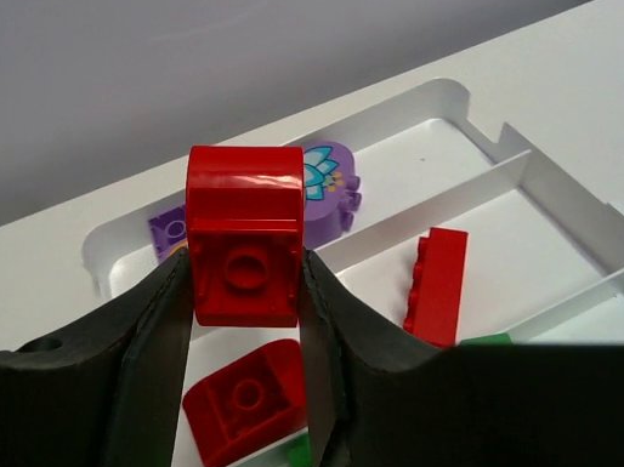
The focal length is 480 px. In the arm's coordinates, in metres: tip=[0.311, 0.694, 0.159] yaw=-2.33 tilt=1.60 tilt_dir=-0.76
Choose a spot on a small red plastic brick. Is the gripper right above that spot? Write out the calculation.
Small red plastic brick: pixel (247, 406)
Where the gripper would land: (247, 261)
Gap right in the image ≈ -0.018 m
Gap up in the image ≈ -0.016 m
Image right, in the arm's axes = (cos(yaw), sin(yaw)) = (cos(-2.33), sin(-2.33)) = (-0.688, -0.725)
Image up, in the arm's axes = (-sin(yaw), cos(yaw)) = (0.725, -0.688)
Move = gap right * image right + gap up * image up = -0.018 * (-0.688, -0.725) + (-0.016) * (0.725, -0.688) = (0.001, 0.024) m
New position = tip + move = (0.311, 0.694) + (0.001, 0.024) = (0.312, 0.718) m
Distance to move = sqrt(0.001^2 + 0.024^2) = 0.024 m
Lined up (within 0.02 m)? 0.024 >= 0.02, so no
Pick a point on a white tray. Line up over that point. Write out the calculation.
White tray: pixel (562, 268)
Where the gripper would land: (247, 261)
Gap right in the image ≈ 0.146 m
Gap up in the image ≈ 0.058 m
Image right, in the arm's axes = (cos(yaw), sin(yaw)) = (cos(-2.33), sin(-2.33)) = (-0.688, -0.725)
Image up, in the arm's axes = (-sin(yaw), cos(yaw)) = (0.725, -0.688)
Move = gap right * image right + gap up * image up = 0.146 * (-0.688, -0.725) + 0.058 * (0.725, -0.688) = (-0.058, -0.146) m
New position = tip + move = (0.311, 0.694) + (-0.058, -0.146) = (0.253, 0.548) m
Distance to move = sqrt((-0.058)^2 + (-0.146)^2) = 0.157 m
Lined up to begin with (within 0.02 m)? 0.157 >= 0.02, so no
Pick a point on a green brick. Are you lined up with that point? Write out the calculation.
Green brick: pixel (300, 461)
Where the gripper would land: (247, 261)
Gap right in the image ≈ 0.004 m
Gap up in the image ≈ -0.036 m
Image right, in the arm's axes = (cos(yaw), sin(yaw)) = (cos(-2.33), sin(-2.33)) = (-0.688, -0.725)
Image up, in the arm's axes = (-sin(yaw), cos(yaw)) = (0.725, -0.688)
Move = gap right * image right + gap up * image up = 0.004 * (-0.688, -0.725) + (-0.036) * (0.725, -0.688) = (-0.029, 0.022) m
New position = tip + move = (0.311, 0.694) + (-0.029, 0.022) = (0.282, 0.716) m
Distance to move = sqrt((-0.029)^2 + 0.022^2) = 0.036 m
Lined up (within 0.02 m)? 0.036 >= 0.02, so no
